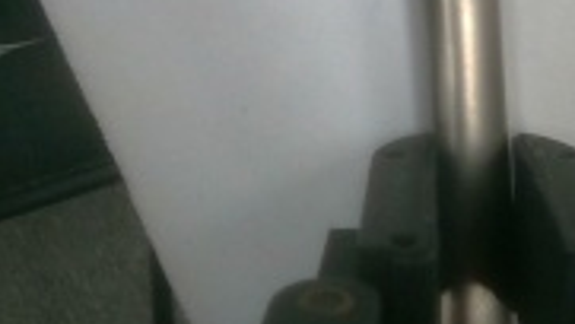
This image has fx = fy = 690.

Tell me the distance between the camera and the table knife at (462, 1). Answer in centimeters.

9.8 centimetres.

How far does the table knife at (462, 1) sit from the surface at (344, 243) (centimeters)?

Around 4.1 centimetres.

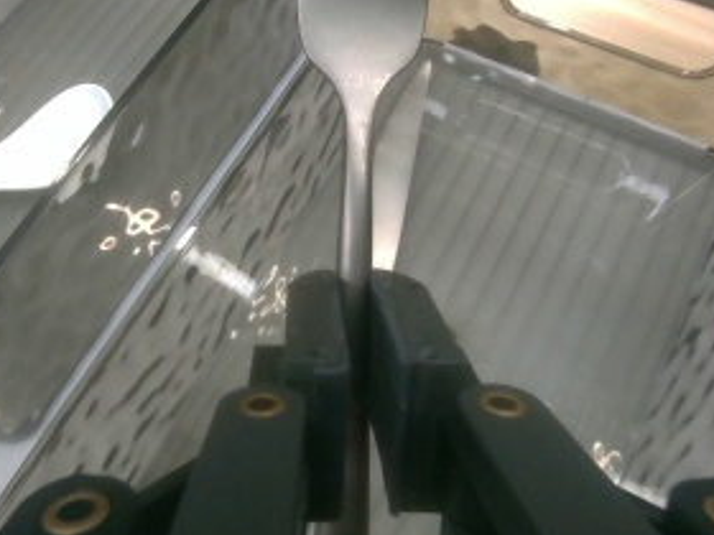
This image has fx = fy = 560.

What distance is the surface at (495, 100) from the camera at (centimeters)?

Close to 25.7 centimetres.

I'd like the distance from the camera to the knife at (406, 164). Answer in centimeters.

The knife at (406, 164) sits about 24.5 centimetres away.

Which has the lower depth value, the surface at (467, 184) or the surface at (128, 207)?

Should be the surface at (128, 207).

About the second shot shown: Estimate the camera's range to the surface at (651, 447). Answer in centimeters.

19.2 centimetres.

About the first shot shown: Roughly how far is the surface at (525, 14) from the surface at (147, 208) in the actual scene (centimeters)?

6.6 centimetres

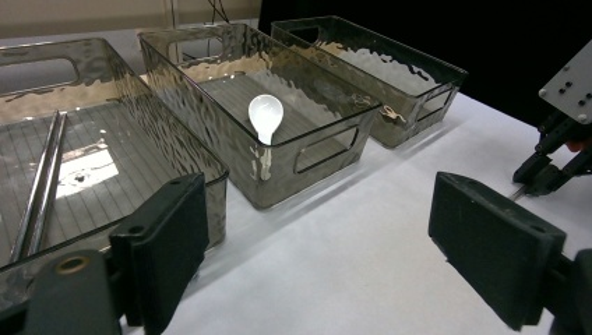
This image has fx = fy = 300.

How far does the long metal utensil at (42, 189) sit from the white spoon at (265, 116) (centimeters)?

I'd say 22.8 centimetres.

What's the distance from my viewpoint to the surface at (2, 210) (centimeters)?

Maybe 23.9 centimetres.

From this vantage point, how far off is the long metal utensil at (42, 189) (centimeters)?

I'd estimate 25.8 centimetres.

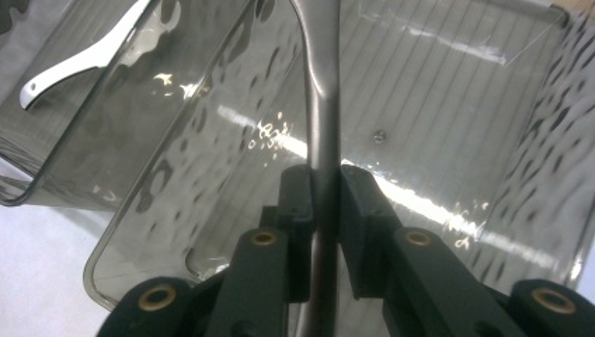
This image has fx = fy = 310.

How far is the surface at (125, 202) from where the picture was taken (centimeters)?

It's roughly 12.2 centimetres from the lens.

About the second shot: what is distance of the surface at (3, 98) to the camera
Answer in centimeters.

Looks like 25.4 centimetres.

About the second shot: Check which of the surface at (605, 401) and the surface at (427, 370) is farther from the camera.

The surface at (605, 401) is more distant.

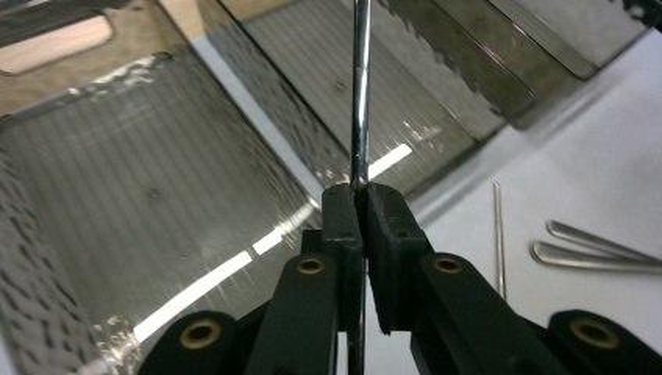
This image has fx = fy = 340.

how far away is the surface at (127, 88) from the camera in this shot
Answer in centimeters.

The camera is 29.6 centimetres from the surface at (127, 88).

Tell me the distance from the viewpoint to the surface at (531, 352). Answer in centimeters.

I'd estimate 4.7 centimetres.

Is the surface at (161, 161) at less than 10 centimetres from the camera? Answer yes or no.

No

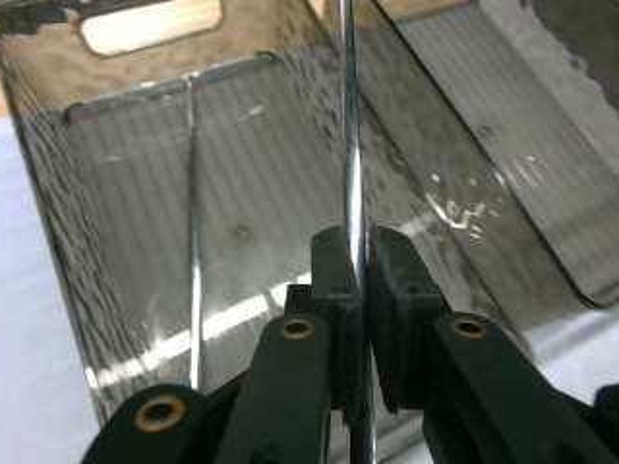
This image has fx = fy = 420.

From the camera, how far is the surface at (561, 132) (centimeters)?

Estimated at 30.6 centimetres.

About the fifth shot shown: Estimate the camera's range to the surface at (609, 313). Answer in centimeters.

That's 26.8 centimetres.

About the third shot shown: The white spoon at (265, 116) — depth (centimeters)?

Estimated at 37.0 centimetres.

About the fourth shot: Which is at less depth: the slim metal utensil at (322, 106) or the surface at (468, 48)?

That's the slim metal utensil at (322, 106).

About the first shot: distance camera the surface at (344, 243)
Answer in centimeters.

Looks like 8.2 centimetres.

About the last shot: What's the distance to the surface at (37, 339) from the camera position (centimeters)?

22.1 centimetres.

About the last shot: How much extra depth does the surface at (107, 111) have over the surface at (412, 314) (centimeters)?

I'd say 20.5 centimetres.

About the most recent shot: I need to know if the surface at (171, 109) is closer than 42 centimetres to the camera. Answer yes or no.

Yes

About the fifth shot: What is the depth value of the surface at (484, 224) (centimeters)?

The camera is 28.7 centimetres from the surface at (484, 224).

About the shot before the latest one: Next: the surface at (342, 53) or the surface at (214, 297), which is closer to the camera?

Looks like the surface at (214, 297).

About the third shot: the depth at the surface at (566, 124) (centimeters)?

Looks like 31.4 centimetres.

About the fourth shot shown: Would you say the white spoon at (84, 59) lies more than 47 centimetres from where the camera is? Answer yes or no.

No

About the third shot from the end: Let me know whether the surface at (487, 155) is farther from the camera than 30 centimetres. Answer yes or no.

No

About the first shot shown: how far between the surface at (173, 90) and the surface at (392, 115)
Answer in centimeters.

It's about 3.4 centimetres.

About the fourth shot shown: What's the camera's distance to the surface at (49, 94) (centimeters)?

I'd say 23.0 centimetres.

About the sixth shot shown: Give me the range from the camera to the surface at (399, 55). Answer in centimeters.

That's 23.2 centimetres.

